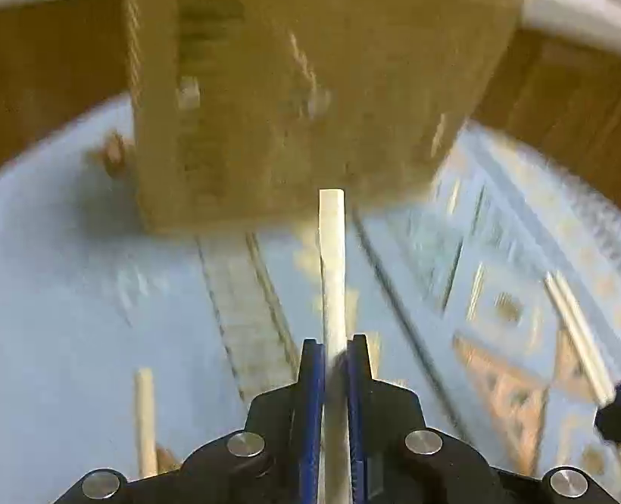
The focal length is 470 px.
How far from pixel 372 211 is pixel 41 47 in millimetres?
292

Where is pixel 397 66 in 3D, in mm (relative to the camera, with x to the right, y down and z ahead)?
(38, -81, 190)

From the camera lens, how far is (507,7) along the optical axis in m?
0.179

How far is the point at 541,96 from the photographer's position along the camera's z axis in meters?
0.631

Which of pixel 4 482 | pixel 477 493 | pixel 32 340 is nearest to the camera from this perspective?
pixel 477 493

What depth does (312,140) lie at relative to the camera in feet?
0.688

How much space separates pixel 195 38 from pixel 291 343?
0.447 ft

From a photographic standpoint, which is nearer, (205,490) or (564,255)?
(205,490)

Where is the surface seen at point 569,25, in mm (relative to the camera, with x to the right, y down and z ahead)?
(347, -306, 505)

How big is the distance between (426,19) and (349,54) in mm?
37

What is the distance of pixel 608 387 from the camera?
22.3cm

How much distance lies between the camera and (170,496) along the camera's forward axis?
0.067m

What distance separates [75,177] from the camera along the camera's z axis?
0.248 m

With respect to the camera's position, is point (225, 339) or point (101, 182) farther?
point (101, 182)

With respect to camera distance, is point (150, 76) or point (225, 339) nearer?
point (150, 76)

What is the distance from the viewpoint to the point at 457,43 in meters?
0.189

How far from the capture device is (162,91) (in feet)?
0.544

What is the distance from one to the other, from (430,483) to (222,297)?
0.526 feet

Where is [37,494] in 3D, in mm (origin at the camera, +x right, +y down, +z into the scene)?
(-110, 96, 144)

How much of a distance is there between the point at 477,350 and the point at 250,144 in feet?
0.497

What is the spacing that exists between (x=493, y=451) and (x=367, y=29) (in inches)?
7.59

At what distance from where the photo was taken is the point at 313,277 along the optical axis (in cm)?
23.6

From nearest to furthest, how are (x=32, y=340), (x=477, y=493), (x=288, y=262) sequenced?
1. (x=477, y=493)
2. (x=32, y=340)
3. (x=288, y=262)
